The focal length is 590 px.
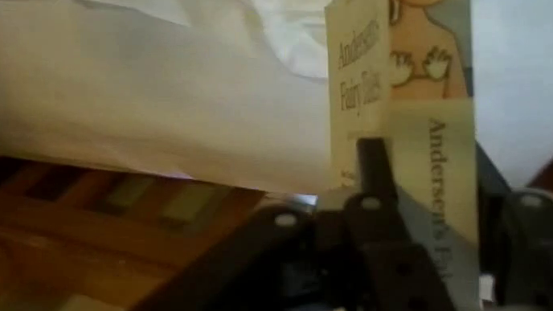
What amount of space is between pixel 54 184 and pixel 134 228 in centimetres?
19.8

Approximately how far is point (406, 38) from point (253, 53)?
32.9 cm

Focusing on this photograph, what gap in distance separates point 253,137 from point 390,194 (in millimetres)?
400

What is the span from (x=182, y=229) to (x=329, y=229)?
1.573 ft

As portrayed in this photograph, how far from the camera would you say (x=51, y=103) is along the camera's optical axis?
0.649m

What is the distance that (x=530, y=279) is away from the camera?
105 mm

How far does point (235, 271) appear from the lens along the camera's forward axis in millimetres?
106

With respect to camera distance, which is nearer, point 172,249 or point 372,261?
point 372,261

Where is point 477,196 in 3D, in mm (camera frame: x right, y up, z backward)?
(48, -10, -139)

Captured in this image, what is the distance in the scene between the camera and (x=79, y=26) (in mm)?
547

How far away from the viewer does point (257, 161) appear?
553 mm

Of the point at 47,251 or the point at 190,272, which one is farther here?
the point at 47,251

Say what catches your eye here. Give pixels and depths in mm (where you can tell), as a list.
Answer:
- book (415,55): 140 mm
- cover (358,55)

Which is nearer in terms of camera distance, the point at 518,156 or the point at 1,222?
the point at 518,156

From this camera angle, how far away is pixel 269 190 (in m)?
0.583

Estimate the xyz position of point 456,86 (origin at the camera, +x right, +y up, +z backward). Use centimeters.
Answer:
(4.3, 1.7, -13.9)

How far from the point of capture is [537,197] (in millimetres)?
127

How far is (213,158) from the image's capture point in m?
0.584
